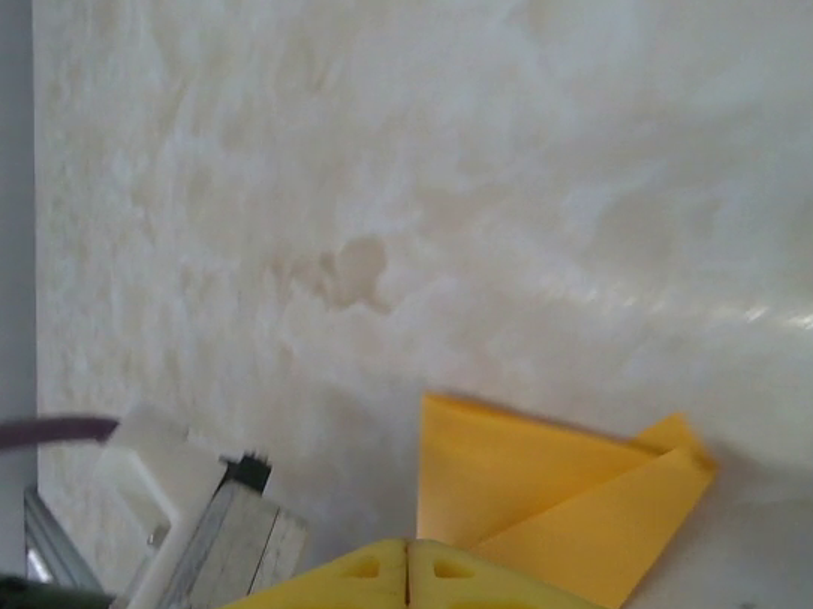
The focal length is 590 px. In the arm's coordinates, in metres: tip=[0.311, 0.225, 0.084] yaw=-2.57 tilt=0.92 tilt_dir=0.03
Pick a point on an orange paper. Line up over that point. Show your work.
Orange paper: at (578, 509)
Going straight down, the gripper lands at: (626, 488)
Gap right in the image: about -0.013 m
Gap up in the image: about -0.009 m
Image right, in the arm's axes = (cos(yaw), sin(yaw)) = (cos(-2.57), sin(-2.57)) = (-0.841, -0.541)
Image up, in the arm's axes = (-sin(yaw), cos(yaw)) = (0.541, -0.841)
Move = gap right * image right + gap up * image up = -0.013 * (-0.841, -0.541) + (-0.009) * (0.541, -0.841) = (0.006, 0.015) m
New position = tip + move = (0.311, 0.225) + (0.006, 0.015) = (0.317, 0.240) m
Distance to move = sqrt(0.006^2 + 0.015^2) = 0.016 m
Lined up before moving (within 0.02 m)? 0.016 < 0.02, so yes
